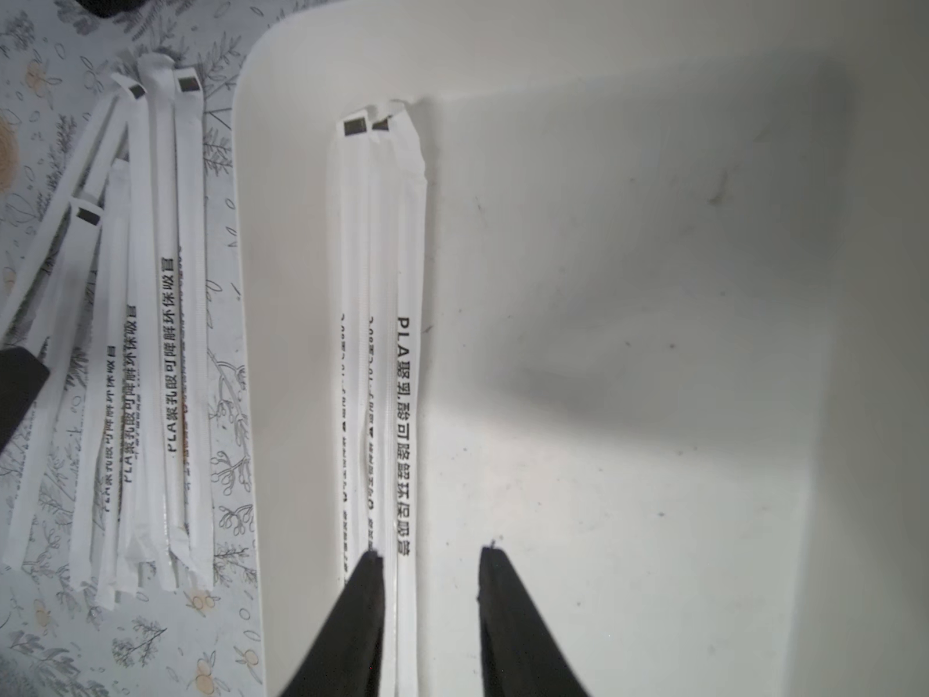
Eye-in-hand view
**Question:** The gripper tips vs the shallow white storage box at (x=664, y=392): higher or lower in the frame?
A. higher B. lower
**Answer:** B.

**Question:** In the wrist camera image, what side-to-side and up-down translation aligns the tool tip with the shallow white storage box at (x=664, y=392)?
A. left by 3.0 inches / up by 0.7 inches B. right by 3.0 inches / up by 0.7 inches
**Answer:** B.

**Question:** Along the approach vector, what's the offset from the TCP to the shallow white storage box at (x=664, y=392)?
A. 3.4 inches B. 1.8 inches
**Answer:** B.

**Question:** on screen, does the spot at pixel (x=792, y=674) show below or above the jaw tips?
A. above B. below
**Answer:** B.

